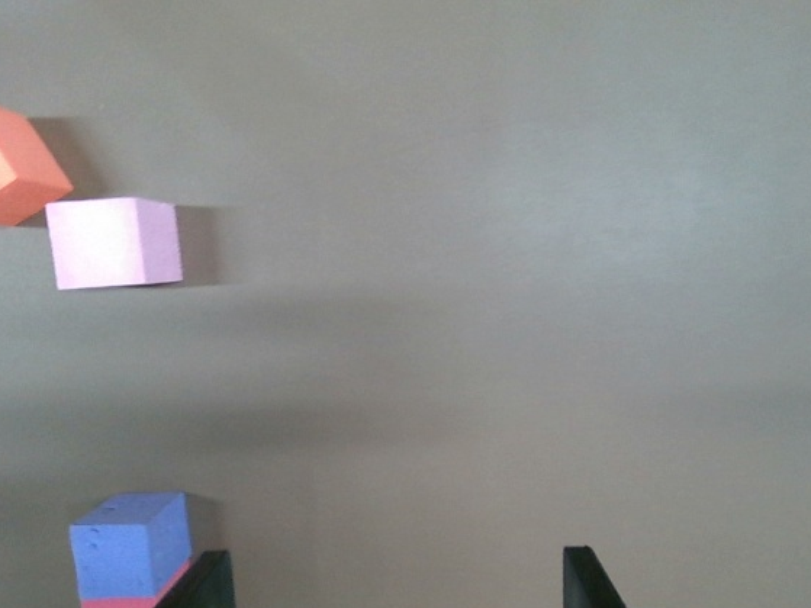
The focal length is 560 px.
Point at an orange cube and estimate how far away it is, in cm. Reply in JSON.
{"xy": [10, 158], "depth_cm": 38.3}
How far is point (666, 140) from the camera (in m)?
0.42
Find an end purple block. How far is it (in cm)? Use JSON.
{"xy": [131, 546], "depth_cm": 41.9}
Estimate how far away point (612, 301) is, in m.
0.45
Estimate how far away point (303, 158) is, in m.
0.43
